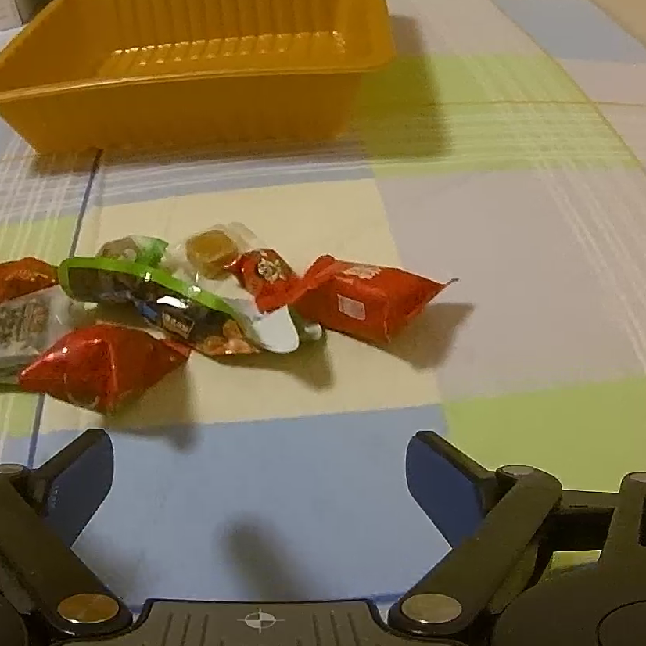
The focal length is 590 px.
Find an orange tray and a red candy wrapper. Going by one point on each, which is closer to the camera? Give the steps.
Orange tray: pixel (241, 49), depth ≈ 44.8 cm
Red candy wrapper: pixel (97, 367), depth ≈ 20.9 cm
Comparison: 20.9 < 44.8
Closer to the camera: red candy wrapper
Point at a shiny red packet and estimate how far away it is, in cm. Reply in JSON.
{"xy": [15, 278], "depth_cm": 27.6}
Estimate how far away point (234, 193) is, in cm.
32.4
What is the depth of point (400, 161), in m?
0.33
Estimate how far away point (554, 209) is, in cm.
28.6
